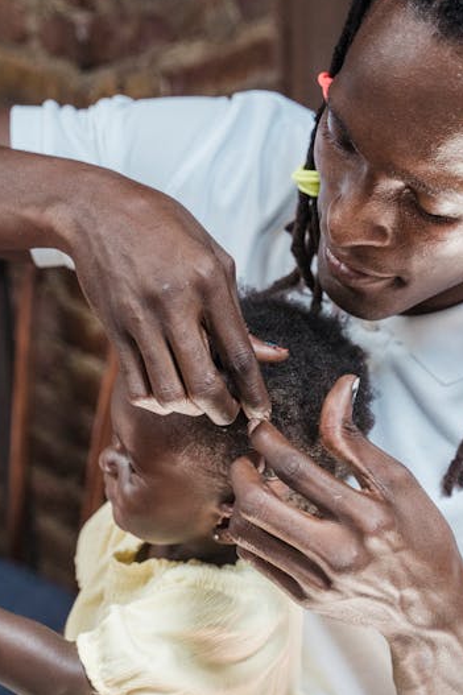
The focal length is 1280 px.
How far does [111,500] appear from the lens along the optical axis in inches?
40.8

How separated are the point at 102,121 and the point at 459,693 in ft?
2.15

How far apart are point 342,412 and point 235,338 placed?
91 millimetres

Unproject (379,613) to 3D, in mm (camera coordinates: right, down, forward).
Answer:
(95, 172, 826)

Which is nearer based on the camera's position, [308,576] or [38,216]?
[308,576]

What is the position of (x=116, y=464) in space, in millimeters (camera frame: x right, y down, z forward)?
(-92, 94, 1020)

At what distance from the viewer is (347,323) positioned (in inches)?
43.4

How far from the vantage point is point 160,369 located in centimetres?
86

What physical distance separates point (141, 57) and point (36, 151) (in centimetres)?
55

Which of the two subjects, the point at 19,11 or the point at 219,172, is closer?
the point at 219,172

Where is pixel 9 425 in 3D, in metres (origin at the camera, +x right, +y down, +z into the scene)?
(-0.34, 0.12, 1.95)

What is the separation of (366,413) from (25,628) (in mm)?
317

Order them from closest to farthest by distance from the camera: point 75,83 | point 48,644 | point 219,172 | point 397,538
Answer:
point 397,538 < point 48,644 < point 219,172 < point 75,83

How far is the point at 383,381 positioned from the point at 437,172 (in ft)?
0.84

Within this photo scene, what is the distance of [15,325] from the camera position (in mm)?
2136

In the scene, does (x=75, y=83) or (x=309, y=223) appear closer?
(x=309, y=223)

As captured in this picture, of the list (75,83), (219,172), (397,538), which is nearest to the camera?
(397,538)

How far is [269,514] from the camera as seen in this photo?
78 cm

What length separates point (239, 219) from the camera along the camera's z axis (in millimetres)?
1196

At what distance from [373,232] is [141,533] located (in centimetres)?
30

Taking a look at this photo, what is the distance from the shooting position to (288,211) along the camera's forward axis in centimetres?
119

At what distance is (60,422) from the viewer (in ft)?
6.53

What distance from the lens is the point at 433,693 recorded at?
2.89 ft
